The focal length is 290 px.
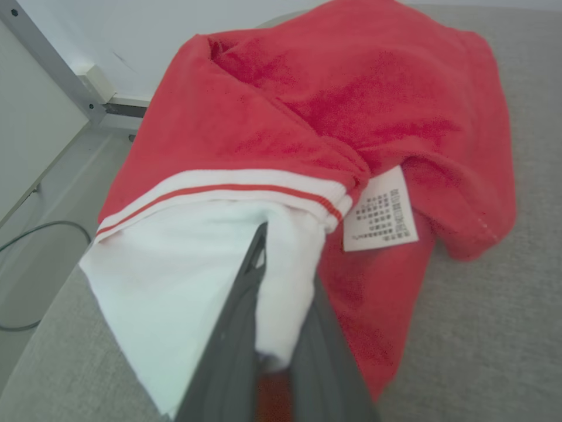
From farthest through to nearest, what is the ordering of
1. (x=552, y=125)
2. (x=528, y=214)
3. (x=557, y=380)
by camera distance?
(x=552, y=125), (x=528, y=214), (x=557, y=380)

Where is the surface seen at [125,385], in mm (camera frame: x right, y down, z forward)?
(-69, 77, 117)

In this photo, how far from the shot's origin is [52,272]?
521mm

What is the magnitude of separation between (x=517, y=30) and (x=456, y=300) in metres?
0.231

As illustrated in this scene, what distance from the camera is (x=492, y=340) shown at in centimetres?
10.3

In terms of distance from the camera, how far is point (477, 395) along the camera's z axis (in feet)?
0.311

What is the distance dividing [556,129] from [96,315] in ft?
0.866

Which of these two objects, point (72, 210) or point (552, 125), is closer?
point (552, 125)

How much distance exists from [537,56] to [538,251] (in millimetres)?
161

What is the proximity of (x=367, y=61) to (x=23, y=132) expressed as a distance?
28.14 inches

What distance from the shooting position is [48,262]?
53.6cm

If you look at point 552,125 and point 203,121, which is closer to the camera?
point 203,121

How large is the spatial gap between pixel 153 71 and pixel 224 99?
604mm

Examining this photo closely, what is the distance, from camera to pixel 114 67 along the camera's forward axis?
0.645 metres

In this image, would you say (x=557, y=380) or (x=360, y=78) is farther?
(x=360, y=78)

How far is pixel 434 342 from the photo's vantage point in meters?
0.105

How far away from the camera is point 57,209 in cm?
61.2

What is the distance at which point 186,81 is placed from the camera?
143 mm

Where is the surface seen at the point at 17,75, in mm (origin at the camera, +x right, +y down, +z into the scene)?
(-514, -267, 520)

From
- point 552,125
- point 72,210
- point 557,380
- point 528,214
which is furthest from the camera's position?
point 72,210

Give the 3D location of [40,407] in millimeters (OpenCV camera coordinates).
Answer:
(-113, 92, 118)

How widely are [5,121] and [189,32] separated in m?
0.401

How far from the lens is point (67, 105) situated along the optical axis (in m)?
0.621
